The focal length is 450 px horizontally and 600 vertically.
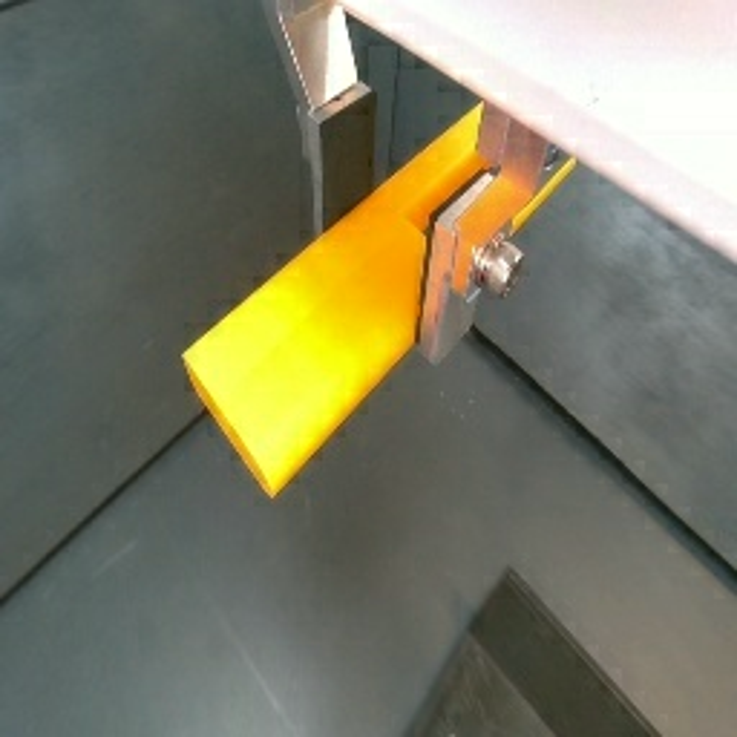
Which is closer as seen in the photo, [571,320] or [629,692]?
[629,692]

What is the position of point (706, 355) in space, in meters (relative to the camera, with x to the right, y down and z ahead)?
(0.236, -0.008, 0.304)

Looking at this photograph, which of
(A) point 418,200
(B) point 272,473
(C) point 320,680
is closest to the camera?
(B) point 272,473

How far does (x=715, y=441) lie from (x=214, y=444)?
346mm

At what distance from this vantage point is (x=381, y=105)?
0.40 meters

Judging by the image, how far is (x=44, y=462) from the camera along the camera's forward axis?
27.3 cm

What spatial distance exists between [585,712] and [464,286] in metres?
0.22

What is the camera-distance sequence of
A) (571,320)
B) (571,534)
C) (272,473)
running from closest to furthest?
1. (272,473)
2. (571,534)
3. (571,320)

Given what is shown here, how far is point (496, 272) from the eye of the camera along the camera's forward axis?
118mm

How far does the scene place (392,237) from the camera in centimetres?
15.7

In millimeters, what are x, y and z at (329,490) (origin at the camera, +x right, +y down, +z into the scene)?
(-21, 62, 315)

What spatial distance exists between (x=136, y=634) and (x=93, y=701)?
3.1 centimetres

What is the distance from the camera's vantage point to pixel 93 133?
27.4 cm

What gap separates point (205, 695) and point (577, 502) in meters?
0.26

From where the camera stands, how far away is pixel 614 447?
32.8 centimetres

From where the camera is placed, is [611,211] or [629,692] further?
[611,211]

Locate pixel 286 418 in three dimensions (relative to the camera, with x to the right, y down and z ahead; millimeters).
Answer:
(-20, 10, 125)

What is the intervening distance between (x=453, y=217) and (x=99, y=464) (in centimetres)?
27.2

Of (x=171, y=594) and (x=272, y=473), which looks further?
(x=171, y=594)

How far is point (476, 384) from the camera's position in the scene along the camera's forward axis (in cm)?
36.0

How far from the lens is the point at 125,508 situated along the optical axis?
0.985 ft

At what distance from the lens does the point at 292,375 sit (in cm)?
13.0

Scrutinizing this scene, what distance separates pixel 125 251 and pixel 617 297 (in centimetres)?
34.2
